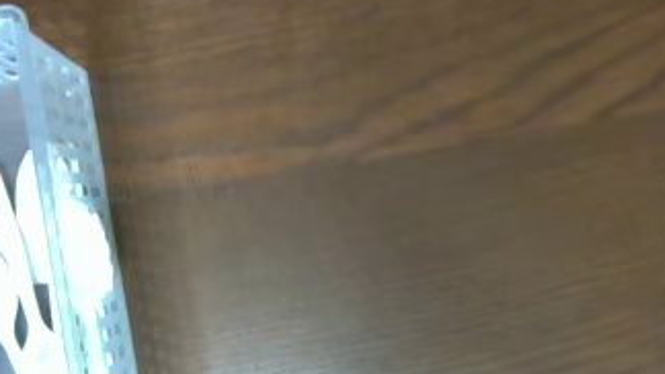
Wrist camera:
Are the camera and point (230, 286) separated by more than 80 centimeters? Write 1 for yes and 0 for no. 0
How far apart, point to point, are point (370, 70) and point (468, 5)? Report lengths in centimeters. 7.1
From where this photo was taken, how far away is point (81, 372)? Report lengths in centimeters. 33.0
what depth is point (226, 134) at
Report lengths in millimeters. 414
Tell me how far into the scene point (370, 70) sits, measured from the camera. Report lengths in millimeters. 408
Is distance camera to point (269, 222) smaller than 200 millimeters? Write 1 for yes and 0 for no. 0
